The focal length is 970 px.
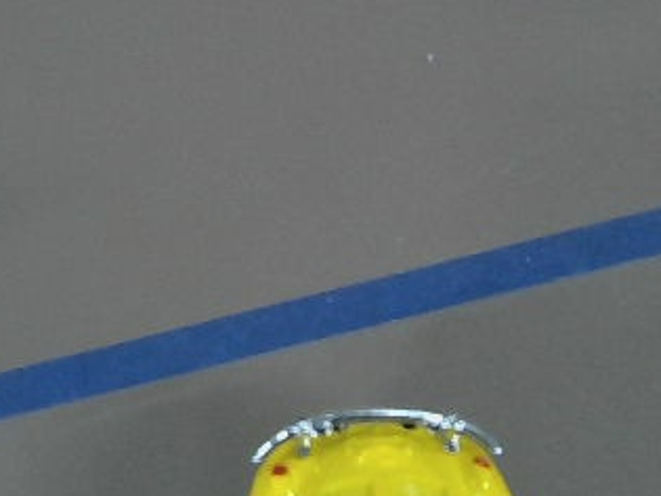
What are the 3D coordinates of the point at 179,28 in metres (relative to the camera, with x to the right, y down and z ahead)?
(-0.035, -0.051, 0.226)

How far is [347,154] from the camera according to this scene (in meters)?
0.219

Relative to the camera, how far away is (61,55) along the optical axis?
0.227 meters

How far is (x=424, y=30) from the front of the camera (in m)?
0.223

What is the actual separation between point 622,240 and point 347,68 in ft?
0.237

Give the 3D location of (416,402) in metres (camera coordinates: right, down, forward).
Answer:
(0.018, 0.033, 0.209)

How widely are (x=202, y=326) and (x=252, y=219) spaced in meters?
0.026

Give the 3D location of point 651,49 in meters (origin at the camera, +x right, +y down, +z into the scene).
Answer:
(0.072, -0.045, 0.219)

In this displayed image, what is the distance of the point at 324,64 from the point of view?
223 millimetres

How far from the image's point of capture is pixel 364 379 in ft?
0.689

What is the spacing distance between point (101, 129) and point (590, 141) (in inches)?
4.37

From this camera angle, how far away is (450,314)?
0.212m

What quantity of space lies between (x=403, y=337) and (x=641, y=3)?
93 mm

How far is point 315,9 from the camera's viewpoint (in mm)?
225

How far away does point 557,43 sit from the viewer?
221mm

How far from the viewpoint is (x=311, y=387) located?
0.210 m

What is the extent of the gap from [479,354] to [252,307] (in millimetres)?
50

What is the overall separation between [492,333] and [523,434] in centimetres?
2.2
